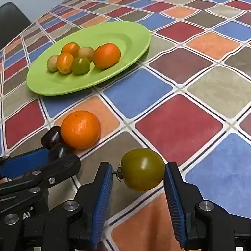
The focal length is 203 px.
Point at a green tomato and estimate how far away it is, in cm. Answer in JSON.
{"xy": [142, 169], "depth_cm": 11.0}
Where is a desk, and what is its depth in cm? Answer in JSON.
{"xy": [234, 176], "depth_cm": 15.0}
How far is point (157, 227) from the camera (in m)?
0.136
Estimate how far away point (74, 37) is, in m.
0.384
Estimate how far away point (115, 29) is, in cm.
36.6
